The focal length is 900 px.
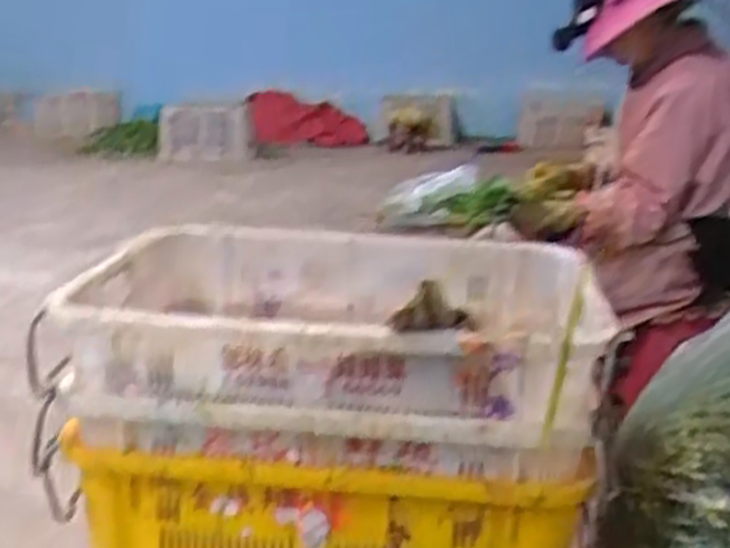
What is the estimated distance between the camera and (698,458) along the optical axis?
1.21 meters

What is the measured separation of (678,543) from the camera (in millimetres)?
1219

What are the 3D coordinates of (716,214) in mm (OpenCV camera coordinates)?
(762, -129, 1971)

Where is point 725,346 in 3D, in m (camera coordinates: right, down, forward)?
(0.543, 0.110, 1.362)

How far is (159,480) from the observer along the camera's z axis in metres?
1.14

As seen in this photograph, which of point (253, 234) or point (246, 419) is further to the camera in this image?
point (253, 234)

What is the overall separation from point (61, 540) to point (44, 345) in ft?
1.89

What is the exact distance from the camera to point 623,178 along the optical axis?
1.94 metres

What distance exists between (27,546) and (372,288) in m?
0.74

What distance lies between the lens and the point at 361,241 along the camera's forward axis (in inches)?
57.85

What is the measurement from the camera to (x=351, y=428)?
1070 mm

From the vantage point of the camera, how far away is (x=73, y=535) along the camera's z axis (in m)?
1.52

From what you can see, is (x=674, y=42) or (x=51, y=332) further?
(x=674, y=42)

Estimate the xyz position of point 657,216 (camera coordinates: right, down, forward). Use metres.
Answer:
(0.620, -0.121, 1.920)

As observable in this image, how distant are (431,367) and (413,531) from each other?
0.22m

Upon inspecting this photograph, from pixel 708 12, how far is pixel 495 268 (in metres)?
1.14

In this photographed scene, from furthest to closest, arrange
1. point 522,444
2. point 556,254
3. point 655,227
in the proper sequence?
point 655,227
point 556,254
point 522,444

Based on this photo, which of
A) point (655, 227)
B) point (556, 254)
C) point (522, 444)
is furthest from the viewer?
point (655, 227)

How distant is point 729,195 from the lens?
1.96 m

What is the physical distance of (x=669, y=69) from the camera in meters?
1.94

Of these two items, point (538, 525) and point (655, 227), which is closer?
point (538, 525)

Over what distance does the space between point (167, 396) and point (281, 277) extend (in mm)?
504

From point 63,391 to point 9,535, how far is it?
1.853 ft
